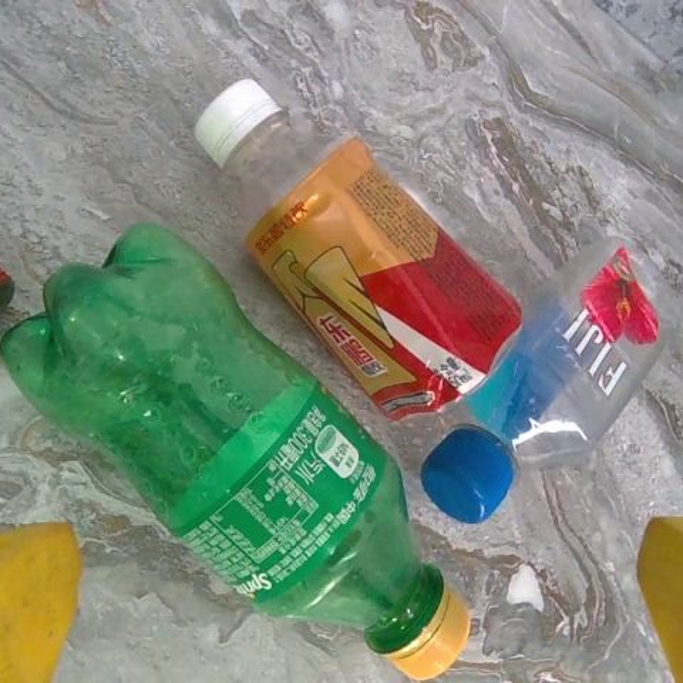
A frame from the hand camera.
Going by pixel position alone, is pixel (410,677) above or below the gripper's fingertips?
In the shot, pixel (410,677) is below the gripper's fingertips.
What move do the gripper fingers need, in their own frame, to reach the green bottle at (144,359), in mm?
You'd move 53 mm to the left, 7 mm up and 55 mm forward.
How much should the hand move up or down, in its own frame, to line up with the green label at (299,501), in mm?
The up/down move of the end effector in its own frame that lines it up with the green label at (299,501) is 27 mm down.
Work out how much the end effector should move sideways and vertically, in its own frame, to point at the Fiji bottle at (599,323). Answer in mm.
The in-plane displacement from the gripper axis to the Fiji bottle at (599,323) amounts to 102 mm to the right and 21 mm down.
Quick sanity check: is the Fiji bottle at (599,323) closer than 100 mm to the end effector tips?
nope
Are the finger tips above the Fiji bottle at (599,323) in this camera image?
Nope.
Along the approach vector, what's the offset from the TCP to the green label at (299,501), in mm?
43 mm more.
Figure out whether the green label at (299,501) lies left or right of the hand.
Left, no doubt.
